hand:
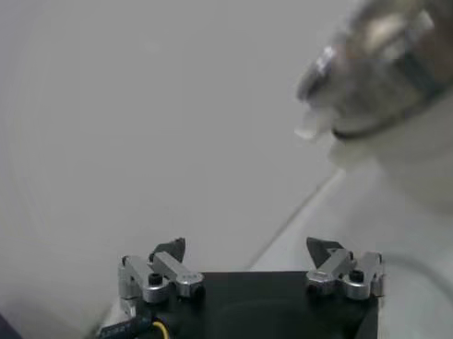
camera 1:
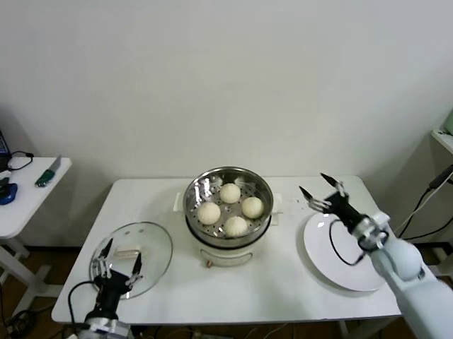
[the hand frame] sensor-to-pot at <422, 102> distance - 27.4 cm
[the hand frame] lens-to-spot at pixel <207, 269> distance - 73.0 cm
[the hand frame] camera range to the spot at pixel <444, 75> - 25.3 cm
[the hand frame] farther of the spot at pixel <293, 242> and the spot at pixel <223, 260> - The spot at pixel <223, 260>
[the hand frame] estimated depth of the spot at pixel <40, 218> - 69.8 cm
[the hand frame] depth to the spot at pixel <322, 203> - 64.0 cm
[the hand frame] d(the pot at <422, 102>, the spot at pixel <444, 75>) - 2.9 cm
